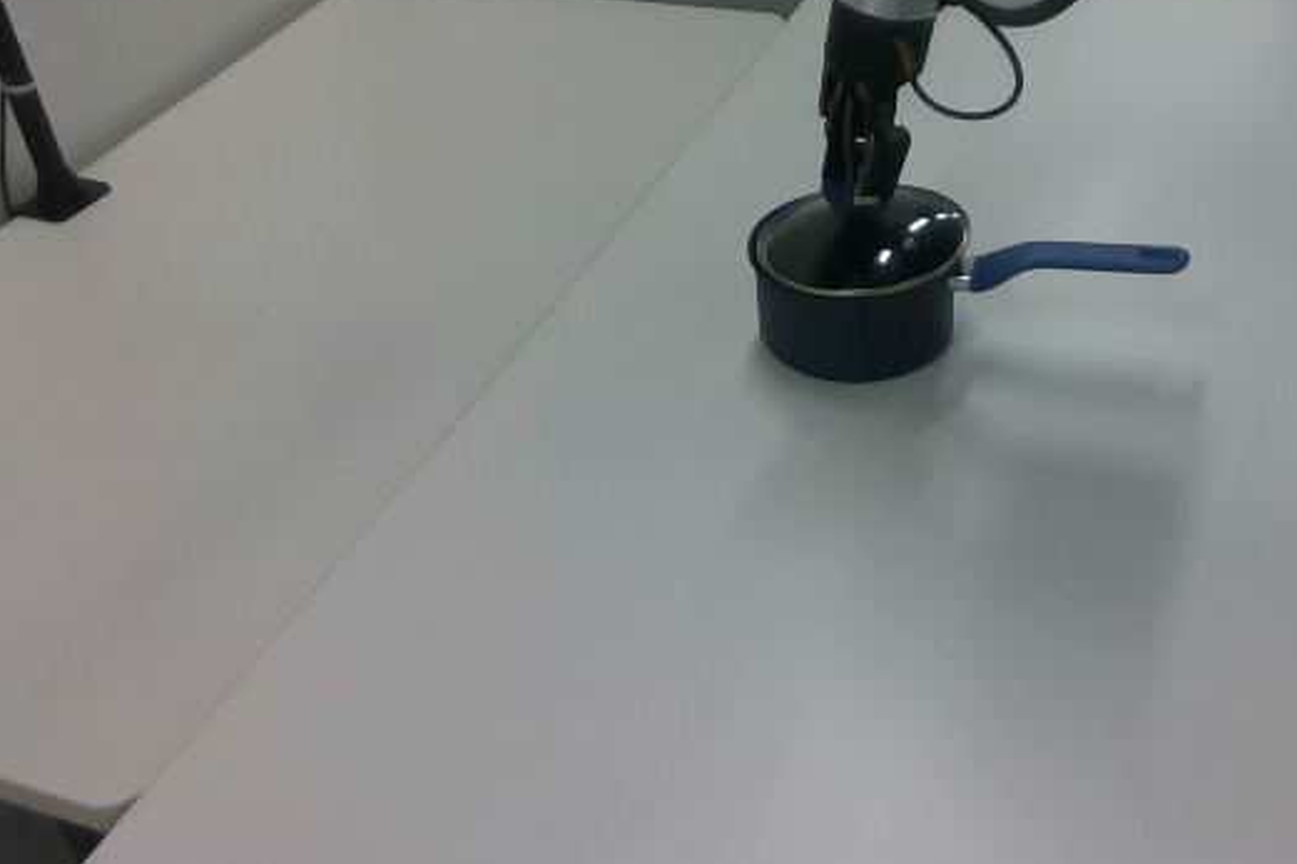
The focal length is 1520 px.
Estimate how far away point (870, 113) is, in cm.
107.9
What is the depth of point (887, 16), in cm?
103.9
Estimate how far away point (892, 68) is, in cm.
105.9
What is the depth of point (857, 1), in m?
1.03
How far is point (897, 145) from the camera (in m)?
1.07
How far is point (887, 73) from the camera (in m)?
1.06
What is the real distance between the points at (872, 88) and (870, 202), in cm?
9.6
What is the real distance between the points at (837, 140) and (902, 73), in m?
0.12
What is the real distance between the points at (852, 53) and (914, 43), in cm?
4.4
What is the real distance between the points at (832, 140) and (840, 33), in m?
0.13
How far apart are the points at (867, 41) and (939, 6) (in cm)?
5.4
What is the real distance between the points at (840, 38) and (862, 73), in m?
0.03
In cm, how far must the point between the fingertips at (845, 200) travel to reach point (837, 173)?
3.0
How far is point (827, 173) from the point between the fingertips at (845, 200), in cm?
3.1
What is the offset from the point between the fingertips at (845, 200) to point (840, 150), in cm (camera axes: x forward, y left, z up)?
0.4, 0.4, 3.9
